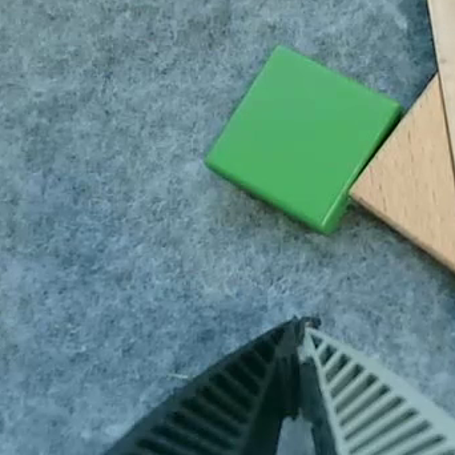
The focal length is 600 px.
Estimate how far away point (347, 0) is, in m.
0.160
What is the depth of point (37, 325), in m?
0.168
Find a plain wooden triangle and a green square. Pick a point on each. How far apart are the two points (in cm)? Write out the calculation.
Plain wooden triangle: pixel (418, 182), depth ≈ 13.8 cm
Green square: pixel (303, 136), depth ≈ 14.5 cm
Gap across the image ≈ 2.9 cm
Depth gap = 14.5 - 13.8 = 0.7 cm
Total distance = √(gap across the image² + depth gap²) = √(2.9² + 0.7²) = 3.0 cm
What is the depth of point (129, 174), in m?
0.169
